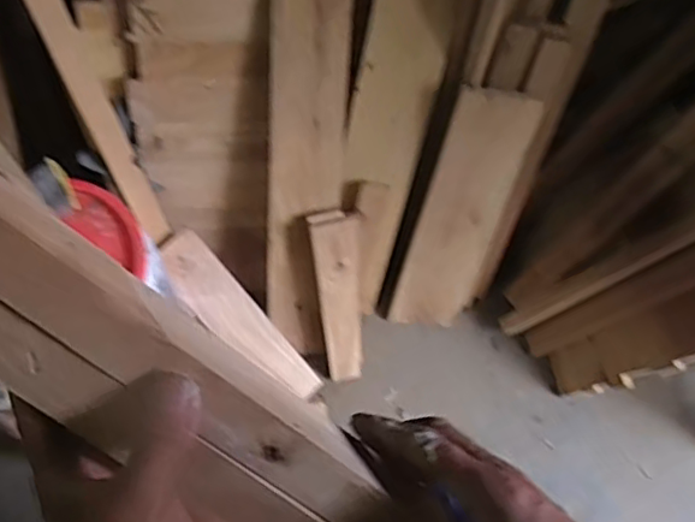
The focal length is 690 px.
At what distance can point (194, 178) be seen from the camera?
1230 millimetres

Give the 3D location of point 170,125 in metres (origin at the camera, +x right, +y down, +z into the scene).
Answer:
(-0.306, -0.233, 1.161)

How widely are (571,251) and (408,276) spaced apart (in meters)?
0.31

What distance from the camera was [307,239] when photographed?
1.25 meters

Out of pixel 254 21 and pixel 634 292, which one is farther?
pixel 634 292

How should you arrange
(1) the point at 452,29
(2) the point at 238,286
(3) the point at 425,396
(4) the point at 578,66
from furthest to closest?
(3) the point at 425,396, (2) the point at 238,286, (4) the point at 578,66, (1) the point at 452,29

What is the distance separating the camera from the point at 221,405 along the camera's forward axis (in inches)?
13.03

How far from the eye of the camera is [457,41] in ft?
3.44

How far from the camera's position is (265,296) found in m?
1.33

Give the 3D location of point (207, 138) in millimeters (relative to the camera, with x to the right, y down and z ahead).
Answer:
(-246, -214, 1189)

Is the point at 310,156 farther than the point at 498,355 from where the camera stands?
No

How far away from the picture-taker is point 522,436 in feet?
4.65

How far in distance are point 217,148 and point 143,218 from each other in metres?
0.18

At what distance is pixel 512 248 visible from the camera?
4.603ft

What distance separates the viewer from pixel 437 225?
1.28 m

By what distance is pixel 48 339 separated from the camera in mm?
307

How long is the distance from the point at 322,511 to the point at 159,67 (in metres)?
0.90

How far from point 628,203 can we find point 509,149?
27.5cm

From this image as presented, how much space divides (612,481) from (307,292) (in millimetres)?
692

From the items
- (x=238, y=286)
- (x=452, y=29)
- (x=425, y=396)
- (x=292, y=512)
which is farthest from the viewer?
(x=425, y=396)

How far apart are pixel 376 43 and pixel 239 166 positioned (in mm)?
329

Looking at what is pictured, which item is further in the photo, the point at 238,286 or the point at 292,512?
the point at 238,286

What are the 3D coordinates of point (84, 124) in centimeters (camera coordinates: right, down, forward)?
(-41.1, -21.4, 104.0)
